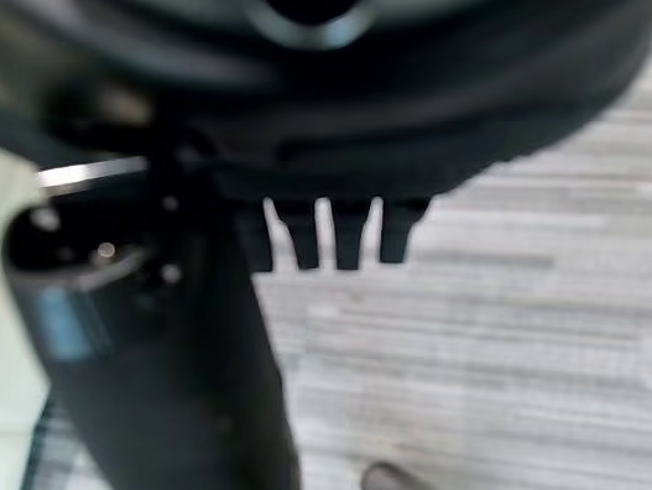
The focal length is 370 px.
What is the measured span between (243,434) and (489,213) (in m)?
0.626

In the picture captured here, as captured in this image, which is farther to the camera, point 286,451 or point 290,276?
point 290,276

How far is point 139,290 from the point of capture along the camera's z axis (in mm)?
61

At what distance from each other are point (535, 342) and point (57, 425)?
77.1 cm

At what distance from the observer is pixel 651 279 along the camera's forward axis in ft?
1.776

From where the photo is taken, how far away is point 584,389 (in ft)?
1.657

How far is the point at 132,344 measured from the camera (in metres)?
0.063

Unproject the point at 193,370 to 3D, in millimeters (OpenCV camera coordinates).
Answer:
(-24, 23, 67)

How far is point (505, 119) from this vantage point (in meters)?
0.061

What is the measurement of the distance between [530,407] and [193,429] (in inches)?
22.63

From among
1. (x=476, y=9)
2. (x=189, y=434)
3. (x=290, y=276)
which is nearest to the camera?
(x=476, y=9)

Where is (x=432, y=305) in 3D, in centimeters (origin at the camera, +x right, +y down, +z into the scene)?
(17.1, 9.7, 59.0)

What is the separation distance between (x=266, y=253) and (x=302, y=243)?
0.040ft

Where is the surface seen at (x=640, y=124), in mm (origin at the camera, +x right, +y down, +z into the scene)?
(533, -204, 627)

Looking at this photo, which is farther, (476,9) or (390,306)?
(390,306)

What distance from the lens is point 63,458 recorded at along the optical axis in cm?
61.2

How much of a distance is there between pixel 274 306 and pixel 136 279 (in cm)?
60.2

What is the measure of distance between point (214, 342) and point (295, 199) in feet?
0.116

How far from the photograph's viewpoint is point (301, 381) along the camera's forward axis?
23.50 inches

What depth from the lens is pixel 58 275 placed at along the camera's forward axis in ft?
0.206

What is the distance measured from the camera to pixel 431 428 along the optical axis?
0.527 m

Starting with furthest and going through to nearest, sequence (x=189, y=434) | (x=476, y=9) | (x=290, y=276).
1. (x=290, y=276)
2. (x=189, y=434)
3. (x=476, y=9)

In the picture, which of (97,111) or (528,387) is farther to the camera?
(528,387)
